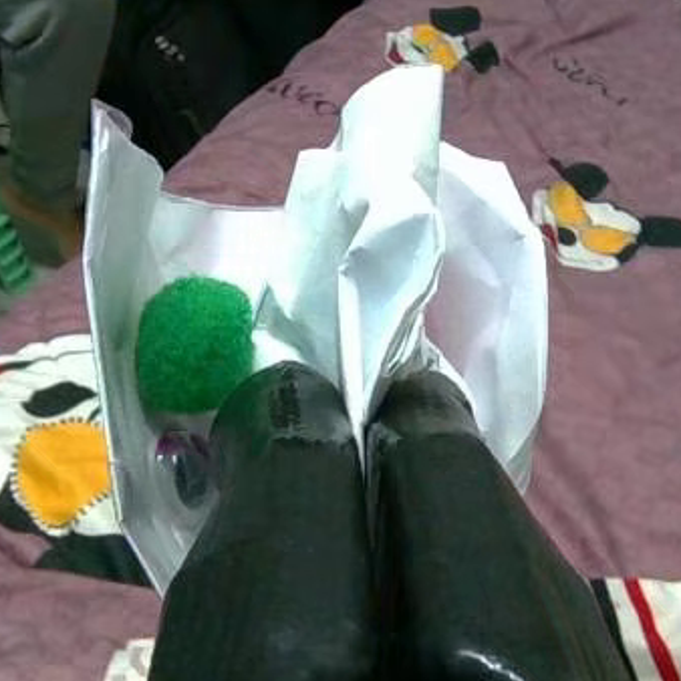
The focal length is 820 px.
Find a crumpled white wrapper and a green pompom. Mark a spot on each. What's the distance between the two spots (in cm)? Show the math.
Crumpled white wrapper: at (416, 234), depth ≈ 8.6 cm
Green pompom: at (194, 341), depth ≈ 10.5 cm
Offset in the image plane ≈ 2.7 cm
Depth offset = 10.5 - 8.6 = 1.9 cm
Distance = sqrt(offset in the image plane^2 + depth offset^2) = sqrt(2.7^2 + 1.9^2) = 3.3 cm
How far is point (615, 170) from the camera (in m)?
0.696
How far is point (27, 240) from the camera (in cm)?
125.5
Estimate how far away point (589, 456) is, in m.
0.477
